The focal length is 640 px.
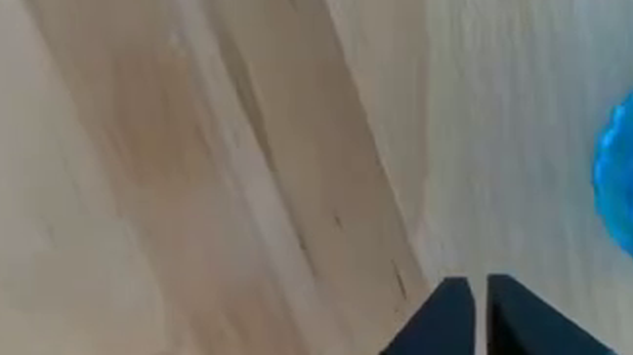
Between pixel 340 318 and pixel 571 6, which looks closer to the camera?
pixel 571 6

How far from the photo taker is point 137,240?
203 mm

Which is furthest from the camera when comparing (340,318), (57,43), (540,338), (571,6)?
(340,318)

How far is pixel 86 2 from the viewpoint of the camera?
18.6 centimetres

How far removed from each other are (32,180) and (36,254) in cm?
2.3

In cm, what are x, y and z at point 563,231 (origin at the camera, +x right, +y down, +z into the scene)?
(6.5, 1.4, 15.9)

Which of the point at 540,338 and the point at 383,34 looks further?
the point at 383,34

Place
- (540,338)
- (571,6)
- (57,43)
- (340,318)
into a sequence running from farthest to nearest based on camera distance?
(340,318), (57,43), (571,6), (540,338)

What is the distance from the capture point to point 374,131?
0.15 meters

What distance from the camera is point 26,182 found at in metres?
0.20

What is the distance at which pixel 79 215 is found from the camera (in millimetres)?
200

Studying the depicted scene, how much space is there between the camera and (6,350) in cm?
20.9

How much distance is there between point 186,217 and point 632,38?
0.447 ft

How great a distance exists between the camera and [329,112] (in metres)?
0.20

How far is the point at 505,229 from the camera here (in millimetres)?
159

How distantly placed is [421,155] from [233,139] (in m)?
0.07

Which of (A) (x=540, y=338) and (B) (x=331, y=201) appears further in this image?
(B) (x=331, y=201)

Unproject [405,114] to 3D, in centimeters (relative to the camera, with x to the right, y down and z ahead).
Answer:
(2.2, -1.5, 15.1)

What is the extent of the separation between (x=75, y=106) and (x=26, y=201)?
3.2 cm

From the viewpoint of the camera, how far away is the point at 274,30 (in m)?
0.19

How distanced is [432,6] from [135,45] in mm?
88

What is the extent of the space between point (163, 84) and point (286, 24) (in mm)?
39

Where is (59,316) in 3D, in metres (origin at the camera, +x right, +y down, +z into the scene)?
(-0.077, 0.043, 0.207)
